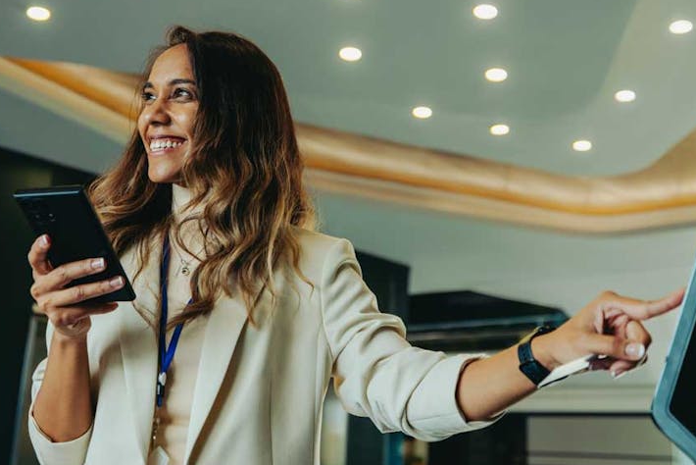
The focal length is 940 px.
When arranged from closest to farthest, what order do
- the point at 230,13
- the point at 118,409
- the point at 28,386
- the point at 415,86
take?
the point at 118,409
the point at 230,13
the point at 415,86
the point at 28,386

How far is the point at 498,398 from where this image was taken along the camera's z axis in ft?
3.55

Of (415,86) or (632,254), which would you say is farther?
(632,254)

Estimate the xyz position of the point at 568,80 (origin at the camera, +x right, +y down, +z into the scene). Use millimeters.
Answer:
(1160, -799, 4939)

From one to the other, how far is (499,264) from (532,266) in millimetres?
343

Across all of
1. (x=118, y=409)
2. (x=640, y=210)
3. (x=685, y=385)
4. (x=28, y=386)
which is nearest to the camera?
(x=685, y=385)

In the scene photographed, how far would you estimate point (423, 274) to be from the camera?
10.1 meters

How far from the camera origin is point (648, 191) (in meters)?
8.21

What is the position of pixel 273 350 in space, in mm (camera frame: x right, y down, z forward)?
(-102, 161, 1290)

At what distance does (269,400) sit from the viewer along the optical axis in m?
1.26

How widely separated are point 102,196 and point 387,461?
27.3 feet

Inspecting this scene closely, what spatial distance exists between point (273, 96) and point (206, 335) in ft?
1.49

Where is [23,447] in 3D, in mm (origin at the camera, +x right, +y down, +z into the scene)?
(-2190, 1448, 6379)

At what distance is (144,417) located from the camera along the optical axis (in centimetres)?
122

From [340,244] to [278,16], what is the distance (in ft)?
10.3

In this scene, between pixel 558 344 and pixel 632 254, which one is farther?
pixel 632 254

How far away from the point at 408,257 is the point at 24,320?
4.12 m

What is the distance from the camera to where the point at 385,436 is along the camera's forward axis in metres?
9.43

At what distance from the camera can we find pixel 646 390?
1025 cm

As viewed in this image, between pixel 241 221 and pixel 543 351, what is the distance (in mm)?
542

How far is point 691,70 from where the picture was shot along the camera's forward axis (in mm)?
5233

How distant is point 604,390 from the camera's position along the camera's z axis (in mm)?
10739
